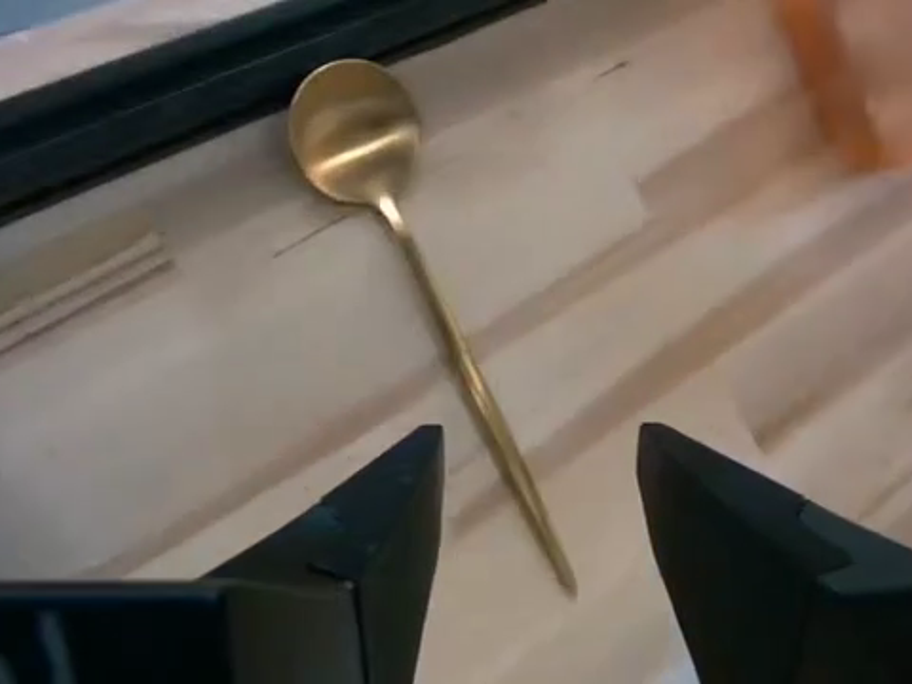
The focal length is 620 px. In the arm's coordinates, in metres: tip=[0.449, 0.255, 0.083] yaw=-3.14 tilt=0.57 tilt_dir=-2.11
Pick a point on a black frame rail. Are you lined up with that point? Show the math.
Black frame rail: pixel (107, 133)
Spot straight below the gripper: (438, 443)
Gap right in the image: about -0.091 m
Gap up in the image: about 0.078 m
Image right, in the arm's axes = (cos(yaw), sin(yaw)) = (cos(-3.14), sin(-3.14)) = (-1.000, -0.002)
Image up, in the arm's axes = (-sin(yaw), cos(yaw)) = (0.002, -1.000)
Move = gap right * image right + gap up * image up = -0.091 * (-1.000, -0.002) + 0.078 * (0.002, -1.000) = (0.091, -0.078) m
Goal = tip + move = (0.449, 0.255) + (0.091, -0.078) = (0.540, 0.177) m
Length of the move = sqrt(0.091^2 + (-0.078)^2) = 0.120 m
Lined up (within 0.02 m)? 0.120 >= 0.02, so no
